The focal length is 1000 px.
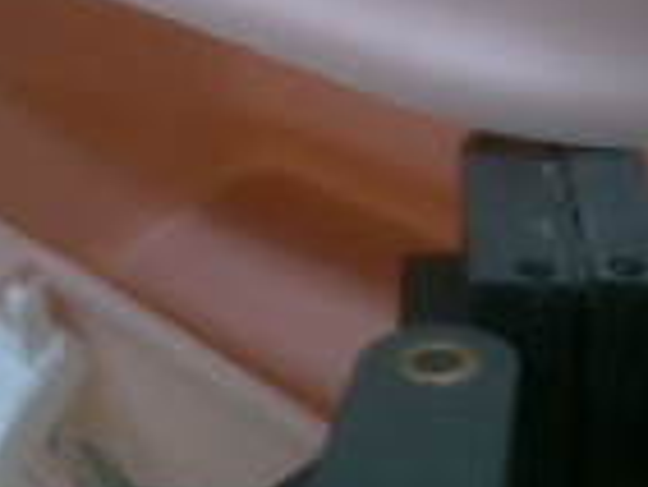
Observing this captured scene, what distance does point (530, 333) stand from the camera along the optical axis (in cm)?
7.8

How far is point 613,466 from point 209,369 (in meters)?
0.056

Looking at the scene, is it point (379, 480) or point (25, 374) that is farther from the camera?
point (25, 374)

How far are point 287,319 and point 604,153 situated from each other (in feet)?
0.740

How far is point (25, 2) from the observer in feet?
0.922

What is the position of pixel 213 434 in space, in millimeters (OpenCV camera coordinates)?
(-15, 26, 147)

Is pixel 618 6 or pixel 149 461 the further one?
pixel 149 461

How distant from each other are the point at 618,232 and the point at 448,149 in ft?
0.798

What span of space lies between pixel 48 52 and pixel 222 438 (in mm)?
180

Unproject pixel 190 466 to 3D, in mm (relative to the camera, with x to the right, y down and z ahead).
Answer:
(-20, 35, 168)

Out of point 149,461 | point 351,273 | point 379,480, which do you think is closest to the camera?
point 379,480

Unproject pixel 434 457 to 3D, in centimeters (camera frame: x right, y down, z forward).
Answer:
(0.7, 1.3, 6.2)

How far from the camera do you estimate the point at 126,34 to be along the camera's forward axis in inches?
12.28

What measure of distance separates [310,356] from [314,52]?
7.99 inches

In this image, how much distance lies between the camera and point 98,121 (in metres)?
0.315

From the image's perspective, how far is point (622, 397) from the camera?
0.253 ft

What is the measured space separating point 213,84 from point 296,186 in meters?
0.046

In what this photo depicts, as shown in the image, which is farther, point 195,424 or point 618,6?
point 195,424

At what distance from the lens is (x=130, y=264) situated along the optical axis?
339mm

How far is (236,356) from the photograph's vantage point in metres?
0.305

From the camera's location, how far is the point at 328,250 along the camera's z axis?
0.335 m

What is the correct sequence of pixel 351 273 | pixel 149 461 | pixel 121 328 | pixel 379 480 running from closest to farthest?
pixel 379 480, pixel 121 328, pixel 149 461, pixel 351 273

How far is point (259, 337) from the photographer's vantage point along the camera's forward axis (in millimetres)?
310
